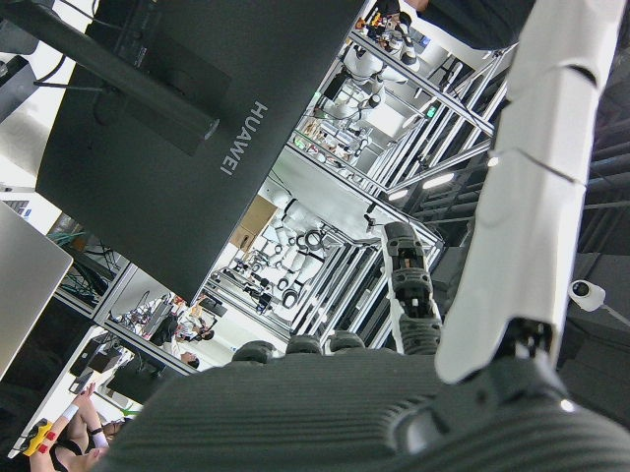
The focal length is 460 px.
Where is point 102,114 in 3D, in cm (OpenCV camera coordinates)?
(-30.4, -17.8, 64.9)

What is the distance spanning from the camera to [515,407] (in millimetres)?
63

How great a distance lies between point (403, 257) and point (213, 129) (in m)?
0.41

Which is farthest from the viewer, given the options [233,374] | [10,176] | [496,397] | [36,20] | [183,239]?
[10,176]

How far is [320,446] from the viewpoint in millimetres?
72

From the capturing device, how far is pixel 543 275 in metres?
0.07

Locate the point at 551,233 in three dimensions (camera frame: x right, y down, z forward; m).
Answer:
(0.038, -0.001, 0.073)

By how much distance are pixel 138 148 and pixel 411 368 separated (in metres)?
0.64

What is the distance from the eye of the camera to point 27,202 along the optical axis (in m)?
0.92

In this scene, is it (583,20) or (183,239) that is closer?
(583,20)

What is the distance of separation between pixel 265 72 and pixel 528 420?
58.2 centimetres

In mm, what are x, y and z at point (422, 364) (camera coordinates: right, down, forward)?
(21, 25, 92)

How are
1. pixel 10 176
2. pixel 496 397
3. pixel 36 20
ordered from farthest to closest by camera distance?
pixel 10 176, pixel 36 20, pixel 496 397

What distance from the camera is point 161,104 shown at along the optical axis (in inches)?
21.19

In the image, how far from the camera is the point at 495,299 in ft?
0.24

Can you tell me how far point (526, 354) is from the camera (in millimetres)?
69

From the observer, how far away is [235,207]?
63.2 centimetres

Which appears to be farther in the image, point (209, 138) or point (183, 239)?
point (183, 239)

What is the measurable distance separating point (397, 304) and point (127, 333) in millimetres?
2184

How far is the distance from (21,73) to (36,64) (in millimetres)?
44

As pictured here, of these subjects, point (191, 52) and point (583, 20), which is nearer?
point (583, 20)

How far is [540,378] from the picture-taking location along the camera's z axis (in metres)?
0.07
